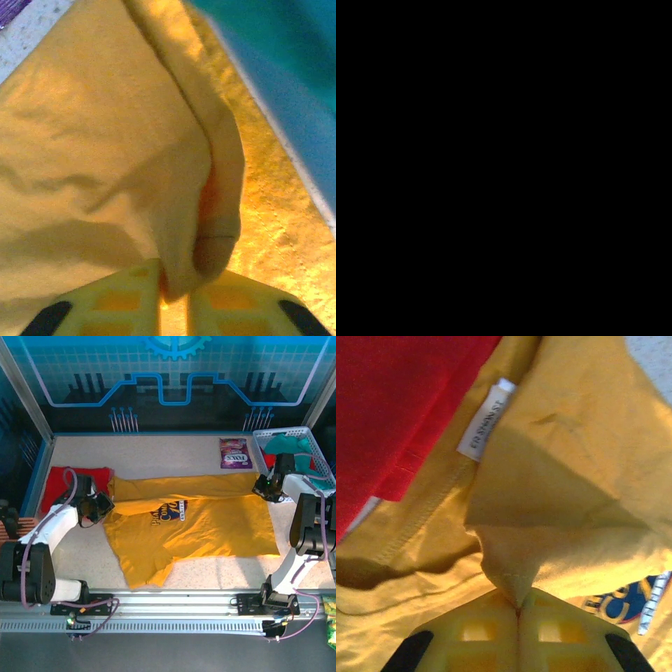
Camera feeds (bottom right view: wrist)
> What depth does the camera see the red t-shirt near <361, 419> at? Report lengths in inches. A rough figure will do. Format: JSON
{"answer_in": 3}
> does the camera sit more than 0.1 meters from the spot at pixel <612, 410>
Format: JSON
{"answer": true}
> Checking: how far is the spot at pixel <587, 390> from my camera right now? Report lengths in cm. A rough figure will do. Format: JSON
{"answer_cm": 18}
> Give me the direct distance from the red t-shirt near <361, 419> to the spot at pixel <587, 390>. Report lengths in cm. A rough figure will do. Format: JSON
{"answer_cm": 14}
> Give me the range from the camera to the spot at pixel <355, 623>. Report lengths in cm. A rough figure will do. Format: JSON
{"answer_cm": 14}
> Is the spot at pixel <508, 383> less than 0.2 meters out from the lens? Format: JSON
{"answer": true}
